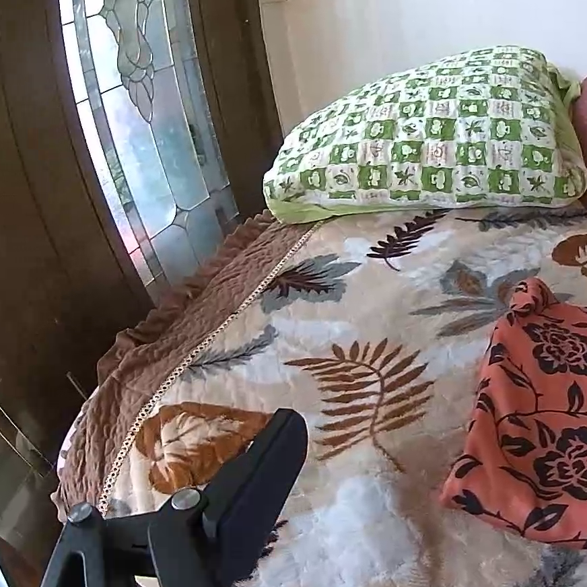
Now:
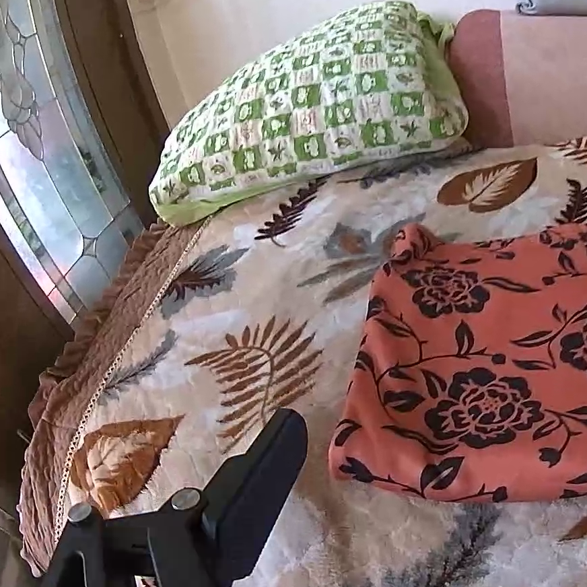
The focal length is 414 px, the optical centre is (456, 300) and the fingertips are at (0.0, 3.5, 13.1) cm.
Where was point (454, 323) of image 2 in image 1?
[567, 382]
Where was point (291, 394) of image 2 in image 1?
[402, 418]
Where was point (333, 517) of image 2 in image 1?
[430, 540]
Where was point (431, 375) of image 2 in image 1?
[543, 427]
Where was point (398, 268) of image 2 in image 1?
[520, 319]
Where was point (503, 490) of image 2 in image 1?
out of view
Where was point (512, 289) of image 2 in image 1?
out of view
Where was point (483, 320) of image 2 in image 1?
out of view
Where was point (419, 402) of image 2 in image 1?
[530, 450]
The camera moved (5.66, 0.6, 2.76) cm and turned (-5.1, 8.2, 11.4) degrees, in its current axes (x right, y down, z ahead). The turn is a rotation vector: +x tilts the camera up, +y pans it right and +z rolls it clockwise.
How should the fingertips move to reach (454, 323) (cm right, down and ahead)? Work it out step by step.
Match in image 1: (567, 382)
Lens distortion: too large to triangulate
Depth by eye ≈ 32.8 cm
Right of the camera = (x − centre x) × depth / focal length = (454 − 456) × 32.8 / 414 = -0.2 cm
Down from the camera = (y − centre y) × depth / focal length = (323 − 300) × 32.8 / 414 = 1.8 cm
Offset = (right, down, depth) − fingertips = (-0.2, 1.8, 32.8) − (0.0, 3.5, 13.1) = (-0.2, -1.7, 19.7) cm
If I closed now, would that point be between the fingertips? no
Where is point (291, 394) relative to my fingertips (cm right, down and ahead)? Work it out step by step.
Match in image 1: (402, 418)
Lens distortion: too large to triangulate
Depth by eye ≈ 30.8 cm
Right of the camera ≈ -13.2 cm
Down from the camera ≈ 7.5 cm
Offset = (right, down, depth) − fingertips = (-13.2, 7.5, 30.8) − (0.0, 3.5, 13.1) = (-13.2, 4.0, 17.7) cm
If I closed now, would that point be between the fingertips? no
